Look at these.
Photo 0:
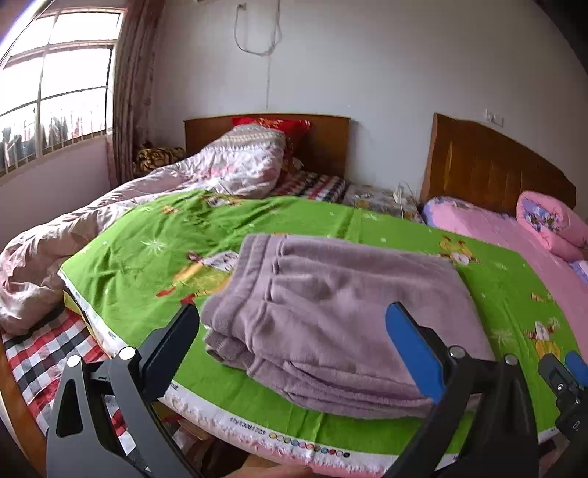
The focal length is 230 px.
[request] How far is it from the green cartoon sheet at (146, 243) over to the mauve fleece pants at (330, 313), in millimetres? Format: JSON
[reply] {"estimate_mm": 364}
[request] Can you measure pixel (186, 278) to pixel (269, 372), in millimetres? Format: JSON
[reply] {"estimate_mm": 213}
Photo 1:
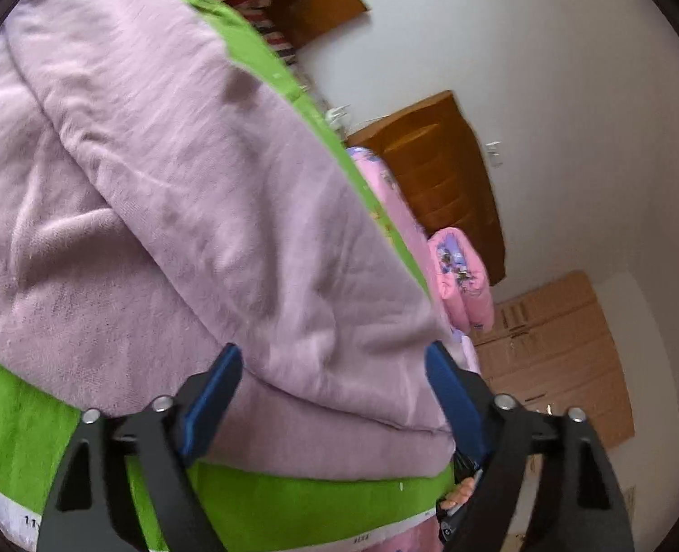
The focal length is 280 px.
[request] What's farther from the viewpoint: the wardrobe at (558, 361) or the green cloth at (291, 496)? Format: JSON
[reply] {"estimate": "wardrobe"}
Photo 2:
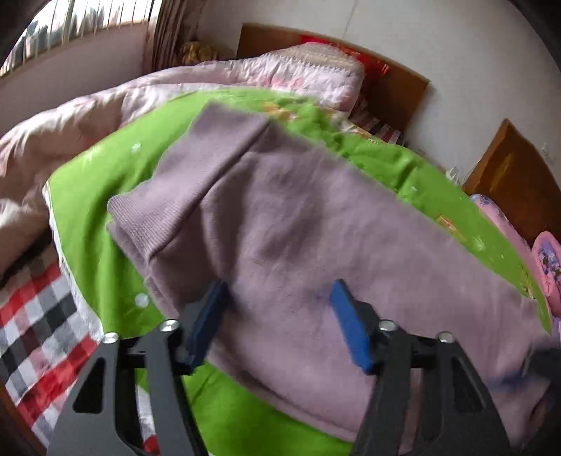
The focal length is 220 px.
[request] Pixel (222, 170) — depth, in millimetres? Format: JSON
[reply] {"estimate_mm": 150}
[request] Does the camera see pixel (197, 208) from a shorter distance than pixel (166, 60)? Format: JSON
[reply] {"estimate": true}
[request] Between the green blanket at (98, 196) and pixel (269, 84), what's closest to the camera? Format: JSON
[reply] {"estimate": "green blanket at (98, 196)"}
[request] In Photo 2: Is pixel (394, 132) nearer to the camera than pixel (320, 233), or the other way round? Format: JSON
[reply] {"estimate": "pixel (320, 233)"}
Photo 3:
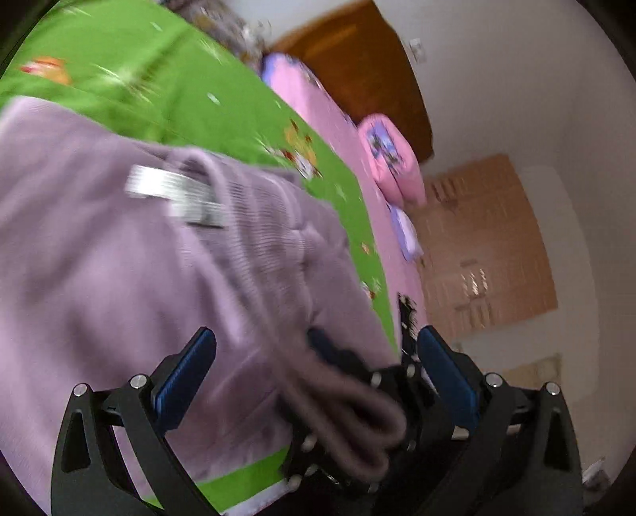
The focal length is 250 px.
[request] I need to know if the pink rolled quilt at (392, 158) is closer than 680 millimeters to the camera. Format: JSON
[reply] {"estimate": false}
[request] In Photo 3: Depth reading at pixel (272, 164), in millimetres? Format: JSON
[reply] {"estimate_mm": 295}
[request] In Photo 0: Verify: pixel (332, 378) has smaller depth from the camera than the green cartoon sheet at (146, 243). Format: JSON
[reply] {"estimate": true}
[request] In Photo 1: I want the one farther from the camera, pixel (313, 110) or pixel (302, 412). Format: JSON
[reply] {"estimate": "pixel (313, 110)"}
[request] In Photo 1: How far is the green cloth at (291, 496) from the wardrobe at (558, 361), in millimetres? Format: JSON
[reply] {"estimate_mm": 2775}
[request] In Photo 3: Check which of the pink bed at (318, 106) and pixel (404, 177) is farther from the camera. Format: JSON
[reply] {"estimate": "pixel (404, 177)"}
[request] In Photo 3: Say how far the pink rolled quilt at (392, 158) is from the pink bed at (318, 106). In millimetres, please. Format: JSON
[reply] {"estimate_mm": 635}
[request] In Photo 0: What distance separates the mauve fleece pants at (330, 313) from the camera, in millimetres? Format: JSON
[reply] {"estimate_mm": 210}
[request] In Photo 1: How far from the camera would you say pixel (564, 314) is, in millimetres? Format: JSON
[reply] {"estimate_mm": 2080}
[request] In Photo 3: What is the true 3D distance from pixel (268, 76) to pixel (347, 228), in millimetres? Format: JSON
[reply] {"estimate_mm": 965}
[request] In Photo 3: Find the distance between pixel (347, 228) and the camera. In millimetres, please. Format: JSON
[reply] {"estimate_mm": 462}
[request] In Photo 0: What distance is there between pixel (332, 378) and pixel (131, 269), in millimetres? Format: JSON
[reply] {"estimate_mm": 357}
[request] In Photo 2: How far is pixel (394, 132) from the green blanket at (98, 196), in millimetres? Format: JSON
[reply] {"estimate_mm": 1467}
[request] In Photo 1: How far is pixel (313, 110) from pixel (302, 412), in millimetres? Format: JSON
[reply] {"estimate_mm": 423}
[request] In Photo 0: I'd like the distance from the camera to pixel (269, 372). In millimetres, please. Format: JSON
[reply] {"estimate_mm": 160}
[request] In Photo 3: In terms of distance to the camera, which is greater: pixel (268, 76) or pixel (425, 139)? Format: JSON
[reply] {"estimate": "pixel (425, 139)"}
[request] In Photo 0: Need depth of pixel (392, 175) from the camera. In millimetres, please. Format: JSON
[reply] {"estimate_mm": 1510}
